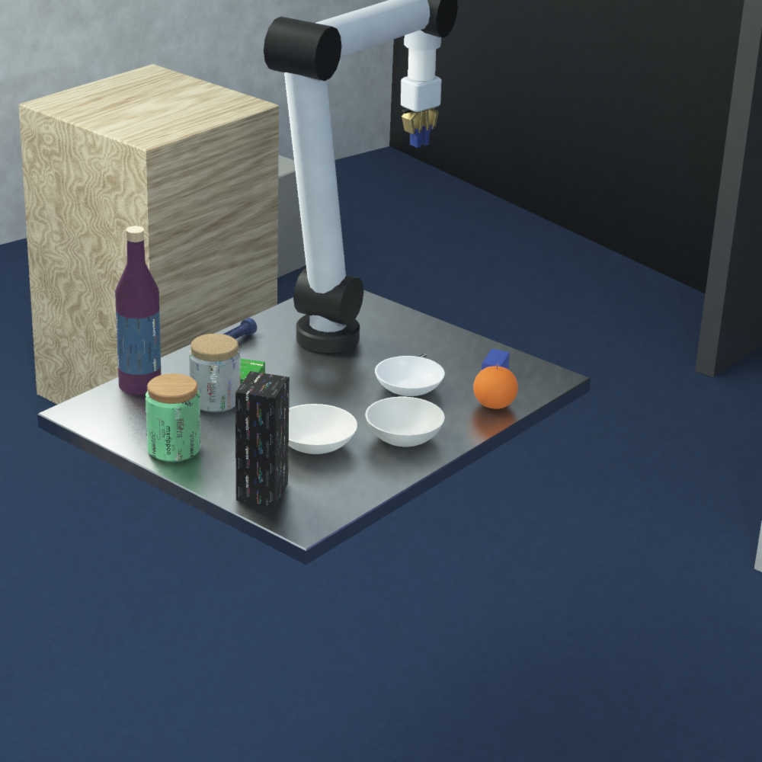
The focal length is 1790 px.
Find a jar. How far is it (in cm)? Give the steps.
Location: (216, 370)
Endpoints: (214, 334), (214, 411)
Apparent size = 411 − 334 = 77 px
Physical size ≈ 13.6 cm
Distance from the camera = focal length × physical size ÷ apparent size = 1790 × 13.6 ÷ 77 = 316.2 cm
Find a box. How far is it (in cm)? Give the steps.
Location: (261, 438)
Endpoints: (261, 503), (262, 372)
Apparent size = √((262 − 261)² + (503 − 372)²) = 131 px
Physical size ≈ 21.2 cm
Distance from the camera = focal length × physical size ÷ apparent size = 1790 × 21.2 ÷ 131 = 289.7 cm
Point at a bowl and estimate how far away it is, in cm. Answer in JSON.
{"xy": [319, 428], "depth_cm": 306.5}
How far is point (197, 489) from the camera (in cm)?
288.9
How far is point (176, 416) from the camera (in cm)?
291.7
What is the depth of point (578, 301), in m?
5.548
